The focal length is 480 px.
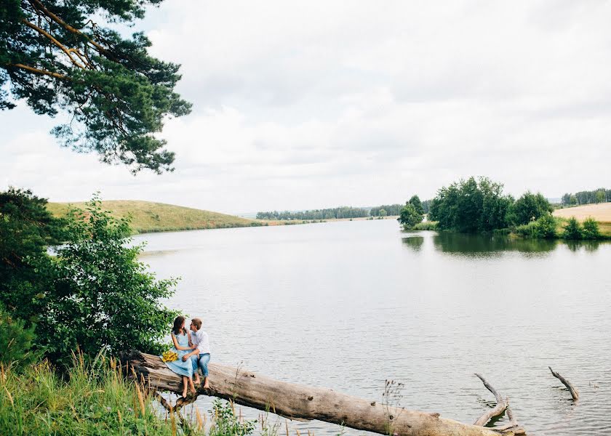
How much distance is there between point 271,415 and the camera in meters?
13.8

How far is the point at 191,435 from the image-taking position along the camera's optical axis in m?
7.64

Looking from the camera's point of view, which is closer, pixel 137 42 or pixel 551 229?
pixel 137 42

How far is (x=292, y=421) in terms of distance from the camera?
45.4 ft

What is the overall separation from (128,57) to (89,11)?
1897 mm

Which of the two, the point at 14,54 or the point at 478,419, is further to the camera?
the point at 14,54

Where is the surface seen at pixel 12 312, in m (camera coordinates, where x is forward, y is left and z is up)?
(12.78, 7.85, -2.55)

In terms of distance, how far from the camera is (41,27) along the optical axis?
14953 mm

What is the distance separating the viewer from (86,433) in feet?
23.3

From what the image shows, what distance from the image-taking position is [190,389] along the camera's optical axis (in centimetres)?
1103

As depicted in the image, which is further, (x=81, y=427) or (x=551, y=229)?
(x=551, y=229)

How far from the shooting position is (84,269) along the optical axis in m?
13.6

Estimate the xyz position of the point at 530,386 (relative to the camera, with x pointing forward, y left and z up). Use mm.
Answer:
(15711, -7420, -5550)

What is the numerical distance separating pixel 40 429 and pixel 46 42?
1253cm

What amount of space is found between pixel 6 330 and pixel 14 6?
28.5 feet

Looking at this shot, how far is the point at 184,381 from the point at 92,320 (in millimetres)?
4129

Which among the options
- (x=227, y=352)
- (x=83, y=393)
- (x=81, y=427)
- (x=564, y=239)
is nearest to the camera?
(x=81, y=427)

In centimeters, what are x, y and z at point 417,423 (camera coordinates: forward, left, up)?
(1040, -245, -448)

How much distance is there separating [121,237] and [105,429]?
25.2 feet

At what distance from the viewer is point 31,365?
32.9 feet

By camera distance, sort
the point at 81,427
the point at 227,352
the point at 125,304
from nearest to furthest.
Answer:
the point at 81,427, the point at 125,304, the point at 227,352

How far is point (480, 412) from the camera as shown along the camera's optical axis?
13953 mm

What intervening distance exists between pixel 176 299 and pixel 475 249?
44.6 m
